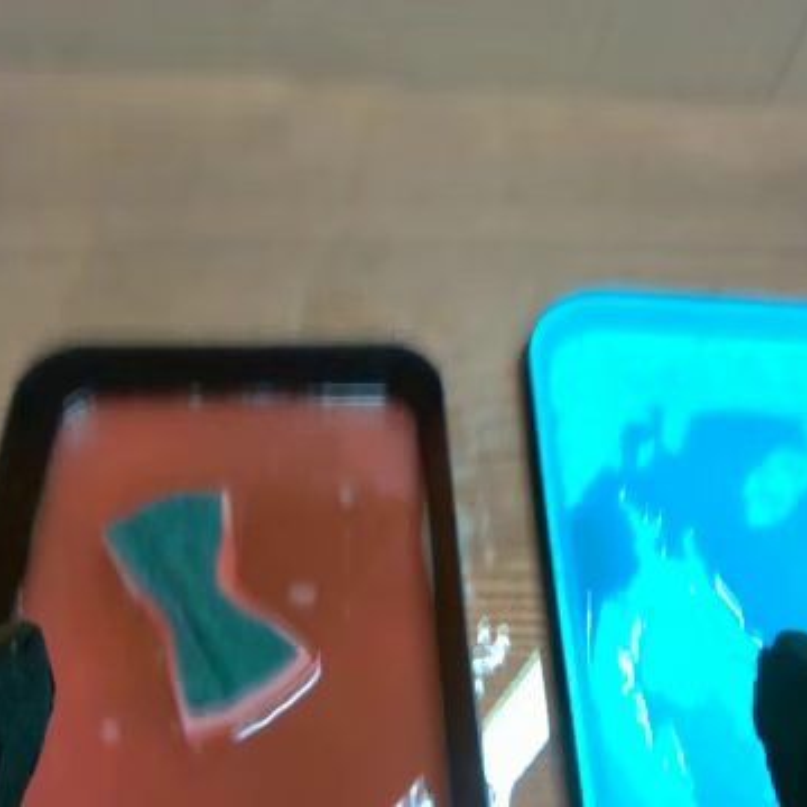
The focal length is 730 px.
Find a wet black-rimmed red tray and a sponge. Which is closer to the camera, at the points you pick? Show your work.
Wet black-rimmed red tray: at (301, 429), depth: about 35.5 cm
Sponge: at (240, 673), depth: about 26.5 cm
Depths: 26.5 < 35.5
Answer: sponge
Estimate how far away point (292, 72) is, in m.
0.526
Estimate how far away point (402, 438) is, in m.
0.357
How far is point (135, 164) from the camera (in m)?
0.460
